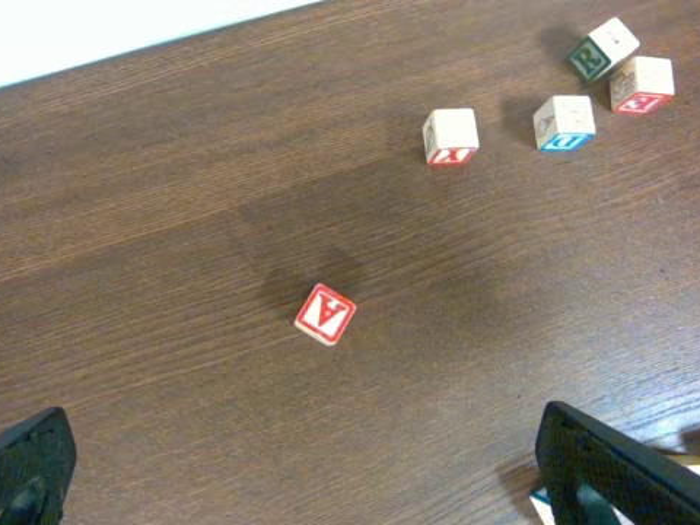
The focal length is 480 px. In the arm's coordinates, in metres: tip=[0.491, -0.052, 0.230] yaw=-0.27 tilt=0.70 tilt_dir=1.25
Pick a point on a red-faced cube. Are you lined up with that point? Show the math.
Red-faced cube: at (643, 80)
Spot straight below the gripper: (292, 395)
Offset right in the picture ≈ 0.267 m
Offset up in the picture ≈ 0.237 m
Picture right, in the arm's axes = (cos(yaw), sin(yaw)) = (cos(-0.27), sin(-0.27)) = (0.964, -0.267)
Picture up, in the arm's axes = (-sin(yaw), cos(yaw)) = (0.267, 0.964)
Move = offset right · picture right + offset up · picture up = 0.267 · (0.964, -0.267) + 0.237 · (0.267, 0.964) = (0.321, 0.157) m
New position = tip + move = (0.491, -0.052) + (0.321, 0.157) = (0.812, 0.105) m
Length of the move = √(0.321² + 0.157²) = 0.357 m
Lined up (within 0.02 m)? 0.357 ≥ 0.02, so no
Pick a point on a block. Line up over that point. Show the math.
Block: at (328, 311)
Spot straight below the gripper: (292, 395)
Offset right in the picture ≈ 0.023 m
Offset up in the picture ≈ 0.055 m
Picture right, in the arm's axes = (cos(yaw), sin(yaw)) = (cos(-0.27), sin(-0.27)) = (0.964, -0.267)
Picture up, in the arm's axes = (-sin(yaw), cos(yaw)) = (0.267, 0.964)
Move = offset right · picture right + offset up · picture up = 0.023 · (0.964, -0.267) + 0.055 · (0.267, 0.964) = (0.037, 0.047) m
New position = tip + move = (0.491, -0.052) + (0.037, 0.047) = (0.528, -0.005) m
Length of the move = √(0.037² + 0.047²) = 0.060 m
Already lined up (within 0.02 m)? 0.060 ≥ 0.02, so no
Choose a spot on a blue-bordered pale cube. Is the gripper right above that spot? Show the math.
Blue-bordered pale cube: at (565, 126)
Spot straight below the gripper: (292, 395)
Offset right in the picture ≈ 0.200 m
Offset up in the picture ≈ 0.196 m
Picture right, in the arm's axes = (cos(yaw), sin(yaw)) = (cos(-0.27), sin(-0.27)) = (0.964, -0.267)
Picture up, in the arm's axes = (-sin(yaw), cos(yaw)) = (0.267, 0.964)
Move = offset right · picture right + offset up · picture up = 0.200 · (0.964, -0.267) + 0.196 · (0.267, 0.964) = (0.245, 0.136) m
New position = tip + move = (0.491, -0.052) + (0.245, 0.136) = (0.736, 0.084) m
Length of the move = √(0.245² + 0.136²) = 0.280 m
Lined up (within 0.02 m)? 0.280 ≥ 0.02, so no
